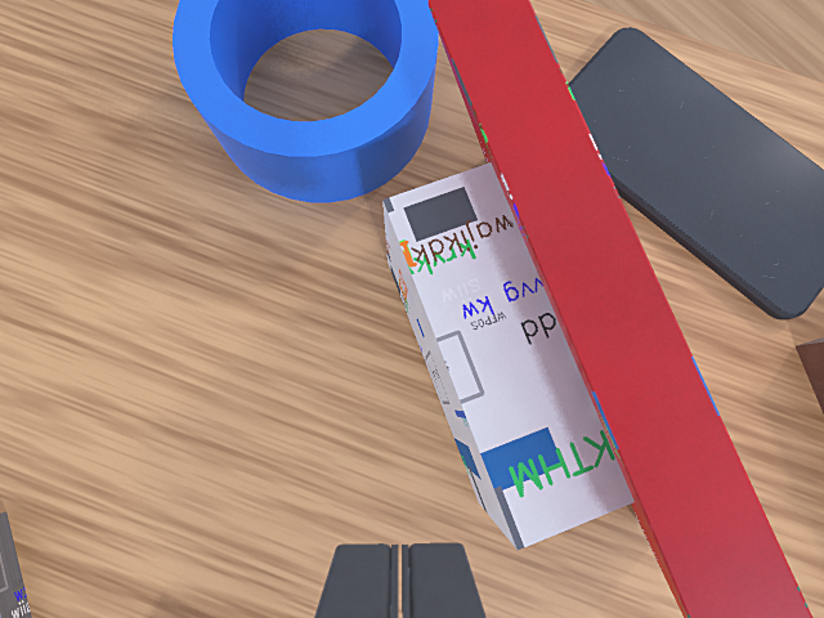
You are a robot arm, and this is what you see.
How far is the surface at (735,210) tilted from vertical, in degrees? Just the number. 90
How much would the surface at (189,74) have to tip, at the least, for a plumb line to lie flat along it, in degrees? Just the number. 90
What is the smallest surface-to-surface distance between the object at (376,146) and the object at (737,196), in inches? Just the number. 2.1
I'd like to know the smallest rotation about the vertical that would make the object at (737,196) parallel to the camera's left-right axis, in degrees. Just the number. 41
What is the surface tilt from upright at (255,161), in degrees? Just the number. 0
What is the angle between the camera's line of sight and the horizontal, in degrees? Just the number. 80
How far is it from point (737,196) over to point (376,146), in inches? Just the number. 6.6
